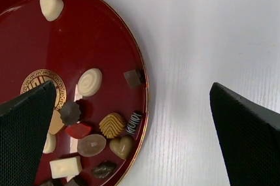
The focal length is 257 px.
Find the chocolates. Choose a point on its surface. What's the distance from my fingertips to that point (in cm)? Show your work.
Where the fingertips would meet: pixel (131, 88), depth ~ 14.9 cm
Chocolates: pixel (89, 145), depth ~ 30.4 cm
Ahead = object depth - fingertip depth = 30.4 - 14.9 = 15.5 cm
Right of the fingertips ~ -5.3 cm
Down from the fingertips ~ 8.6 cm
Straight-line distance = sqrt(ahead**2 + right**2 + down**2) = sqrt(15.5**2 + (-5.3)**2 + 8.6**2) = 18.5 cm
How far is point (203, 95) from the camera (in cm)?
29.9
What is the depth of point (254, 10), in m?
0.29
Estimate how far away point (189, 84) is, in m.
0.30
